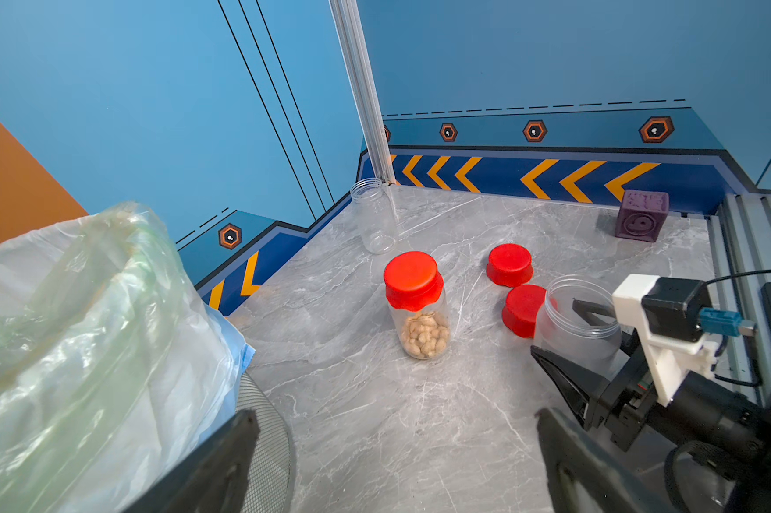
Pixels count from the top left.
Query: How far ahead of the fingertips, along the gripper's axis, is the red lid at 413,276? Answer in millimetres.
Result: The red lid at 413,276 is 232 mm ahead.
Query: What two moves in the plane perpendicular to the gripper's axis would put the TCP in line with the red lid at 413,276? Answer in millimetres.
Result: Move the gripper 15 mm right and 83 mm down.
